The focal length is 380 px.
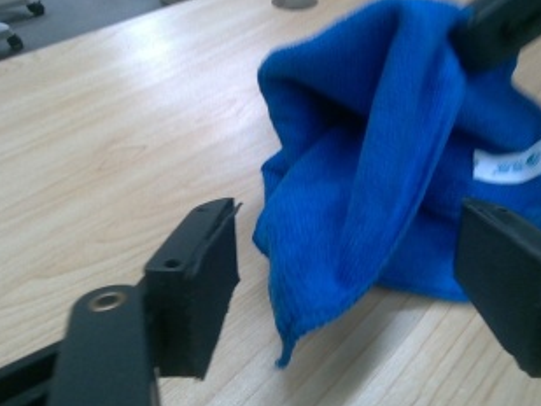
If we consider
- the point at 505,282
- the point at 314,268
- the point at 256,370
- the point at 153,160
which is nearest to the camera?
the point at 505,282

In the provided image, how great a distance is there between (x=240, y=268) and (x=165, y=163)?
93 mm

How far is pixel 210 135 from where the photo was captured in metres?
0.256

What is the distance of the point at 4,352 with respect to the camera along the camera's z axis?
167 mm

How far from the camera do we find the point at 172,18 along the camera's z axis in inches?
15.16

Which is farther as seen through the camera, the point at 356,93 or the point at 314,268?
the point at 356,93

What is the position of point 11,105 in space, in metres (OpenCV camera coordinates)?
(-0.187, -0.071, 0.293)

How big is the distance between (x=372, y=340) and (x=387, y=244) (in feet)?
0.180

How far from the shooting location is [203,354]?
7.2 centimetres

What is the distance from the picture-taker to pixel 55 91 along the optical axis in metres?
0.304

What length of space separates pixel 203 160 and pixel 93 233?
0.243ft

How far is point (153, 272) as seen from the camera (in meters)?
0.067

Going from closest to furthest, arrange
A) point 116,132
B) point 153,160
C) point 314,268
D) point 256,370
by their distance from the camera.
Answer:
point 314,268 → point 256,370 → point 153,160 → point 116,132

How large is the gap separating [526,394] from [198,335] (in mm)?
139

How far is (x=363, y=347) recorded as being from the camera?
0.155 metres

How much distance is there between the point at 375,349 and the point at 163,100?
0.741 ft

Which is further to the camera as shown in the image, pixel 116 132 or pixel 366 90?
pixel 116 132

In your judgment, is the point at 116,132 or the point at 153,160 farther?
the point at 116,132

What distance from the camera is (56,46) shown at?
0.355 m

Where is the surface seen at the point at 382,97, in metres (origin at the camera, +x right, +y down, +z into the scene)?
(0.040, -0.037, 0.131)

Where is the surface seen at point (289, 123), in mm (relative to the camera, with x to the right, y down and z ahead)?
(10, -38, 182)

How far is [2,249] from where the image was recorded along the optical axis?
0.669ft

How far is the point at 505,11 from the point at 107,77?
28.3 centimetres
